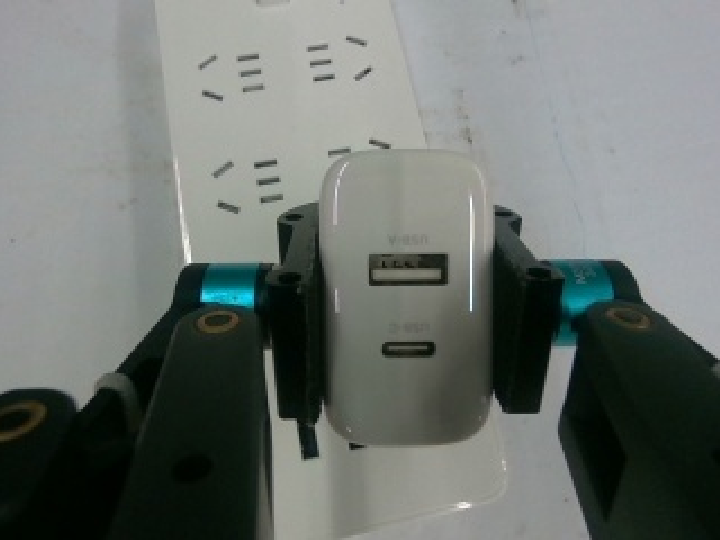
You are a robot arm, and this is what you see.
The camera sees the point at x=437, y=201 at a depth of 4 inches.
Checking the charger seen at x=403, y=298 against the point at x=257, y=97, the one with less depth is the charger seen at x=403, y=298.
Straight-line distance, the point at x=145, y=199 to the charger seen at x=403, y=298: 5 inches.
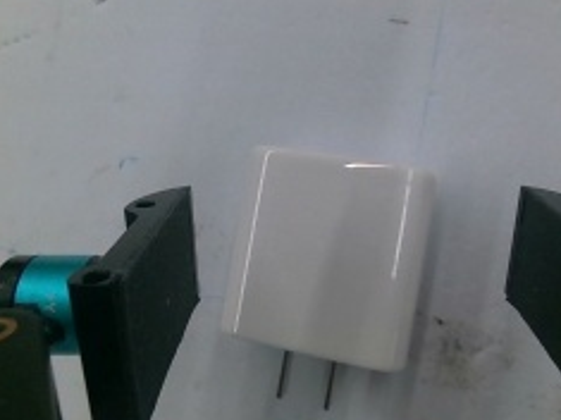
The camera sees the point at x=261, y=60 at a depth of 6 inches.
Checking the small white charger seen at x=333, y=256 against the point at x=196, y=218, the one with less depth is the small white charger seen at x=333, y=256.
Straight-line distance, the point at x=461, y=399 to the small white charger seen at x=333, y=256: 2 inches.
